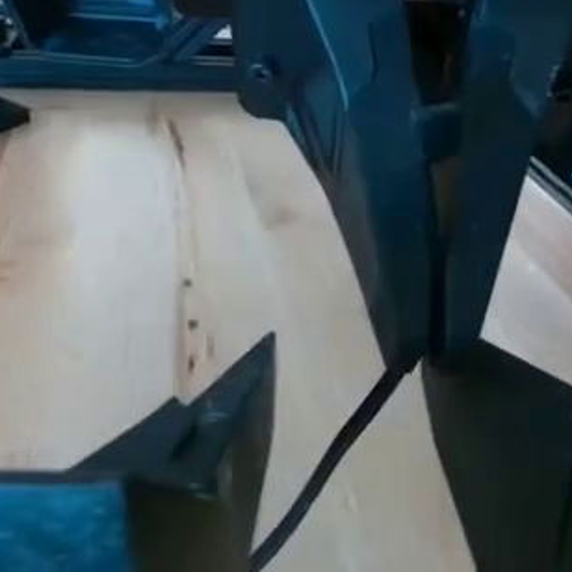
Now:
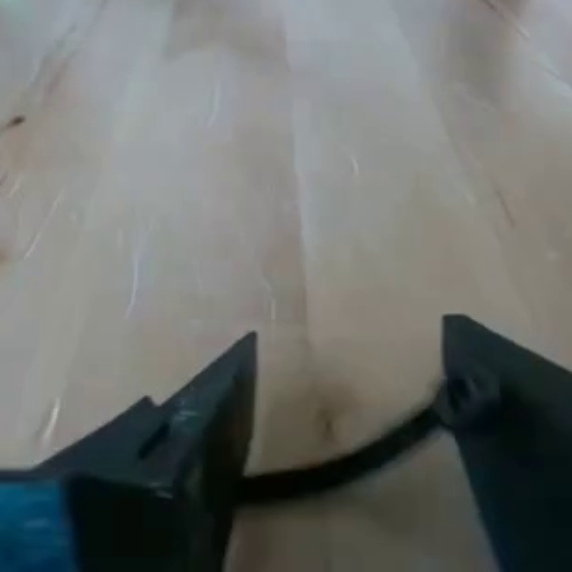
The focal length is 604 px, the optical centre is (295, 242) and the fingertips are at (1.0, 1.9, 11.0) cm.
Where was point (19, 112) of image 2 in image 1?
[184, 276]
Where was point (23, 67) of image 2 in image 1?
[158, 232]
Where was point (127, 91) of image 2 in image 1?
[256, 259]
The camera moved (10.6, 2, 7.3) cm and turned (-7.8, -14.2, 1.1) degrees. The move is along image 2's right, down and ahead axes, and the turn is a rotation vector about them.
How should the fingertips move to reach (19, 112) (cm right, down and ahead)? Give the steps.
Match in image 1: (184, 276)
Lens distortion: small
With the camera's turn undone = (184, 276) rotated by (7.8, 14.2, -1.1) degrees = (335, 194)
Shift in x = 335 - 19 = 316 px
Pixels from centre = 335 - 295 = 40 px
Depth = (focal length × move right - pixels from centre × move ahead) / shift = (604 × 10.6 - 40 × 7.3) / 316 = (6402.4 - 292) / 316 = 6110.4 / 316 = 19.3 cm
Right of the camera = (x - centre x) × depth / focal length = (19 - 295) × 19.3 / 604 = -8.8 cm
Down from the camera = (y - centre y) × depth / focal length = (112 - 242) × 19.3 / 604 = -4.2 cm
From the fingertips = (right, down, depth) - fingertips = (-8.8, -4.2, 19.3) - (1.0, 1.9, 11.0) = (-9.8, -6.1, 8.3) cm
Between the fingers? no
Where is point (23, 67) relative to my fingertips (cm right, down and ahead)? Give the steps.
Match in image 1: (158, 232)
Lens distortion: small
With the camera's turn undone = (158, 232) rotated by (7.8, 14.2, -1.1) degrees = (309, 151)
Shift in x = 309 - 23 = 286 px
Pixels from centre = 309 - 295 = 14 px
Depth = (focal length × move right - pixels from centre × move ahead) / shift = (604 × 10.6 - 14 × 7.3) / 286 = (6402.4 - 102.2) / 286 = 6300.2 / 286 = 22.0 cm
Right of the camera = (x - centre x) × depth / focal length = (23 - 295) × 22.0 / 604 = -9.9 cm
Down from the camera = (y - centre y) × depth / focal length = (67 - 242) × 22.0 / 604 = -6.4 cm
From the fingertips = (right, down, depth) - fingertips = (-9.9, -6.4, 22.0) - (1.0, 1.9, 11.0) = (-10.9, -8.3, 11.0) cm
Between the fingers? no
